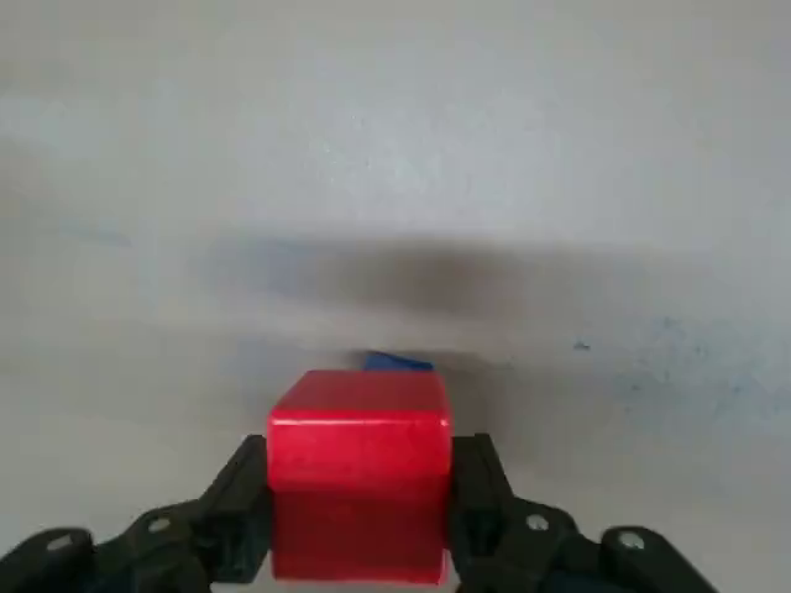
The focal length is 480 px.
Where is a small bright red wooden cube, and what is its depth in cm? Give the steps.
Pixel: (359, 444)
Endpoints: (269, 472), (449, 478)
Span in the image = √((449 − 269)² + (478 − 472)²) = 180 px
Physical span ≈ 4.5 cm
Depth = focal length × physical span ÷ span in the image = 480 × 4.5 ÷ 180 = 12.0 cm
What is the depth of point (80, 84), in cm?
21.8
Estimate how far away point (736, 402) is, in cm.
21.9
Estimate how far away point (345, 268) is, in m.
0.222
